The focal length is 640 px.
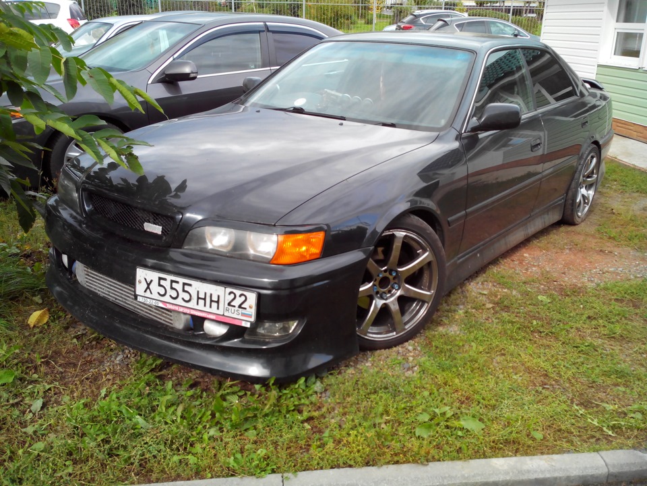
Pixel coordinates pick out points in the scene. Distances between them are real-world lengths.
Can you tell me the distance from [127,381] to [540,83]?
356 centimetres

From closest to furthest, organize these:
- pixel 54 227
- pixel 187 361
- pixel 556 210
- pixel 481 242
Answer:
pixel 187 361, pixel 54 227, pixel 481 242, pixel 556 210

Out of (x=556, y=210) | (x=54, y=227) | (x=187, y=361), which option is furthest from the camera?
(x=556, y=210)

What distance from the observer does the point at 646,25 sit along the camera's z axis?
9297mm

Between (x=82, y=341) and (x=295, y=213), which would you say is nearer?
(x=295, y=213)

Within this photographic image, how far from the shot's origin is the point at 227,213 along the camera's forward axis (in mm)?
2725

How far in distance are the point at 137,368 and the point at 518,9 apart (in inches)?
998

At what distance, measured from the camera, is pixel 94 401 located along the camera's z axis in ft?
9.45

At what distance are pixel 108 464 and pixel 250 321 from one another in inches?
30.6

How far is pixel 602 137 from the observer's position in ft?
18.5

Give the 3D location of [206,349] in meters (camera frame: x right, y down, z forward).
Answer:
(-0.50, 0.46, 2.73)

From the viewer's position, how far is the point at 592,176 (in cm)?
569

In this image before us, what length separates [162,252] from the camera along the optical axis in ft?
8.99

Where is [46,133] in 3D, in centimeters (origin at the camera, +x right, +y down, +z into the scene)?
(-226, -89, 521)

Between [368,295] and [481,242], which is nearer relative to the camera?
[368,295]

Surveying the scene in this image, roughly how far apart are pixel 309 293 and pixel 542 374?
4.54ft

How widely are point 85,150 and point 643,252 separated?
4223 millimetres

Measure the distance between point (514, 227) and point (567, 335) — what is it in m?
0.98

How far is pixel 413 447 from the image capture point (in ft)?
8.69

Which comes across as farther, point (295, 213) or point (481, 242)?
point (481, 242)

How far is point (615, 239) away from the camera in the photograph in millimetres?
5277

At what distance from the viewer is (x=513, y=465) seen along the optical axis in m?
2.60

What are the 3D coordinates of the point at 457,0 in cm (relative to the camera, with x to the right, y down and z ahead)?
(525, -950, 2502)
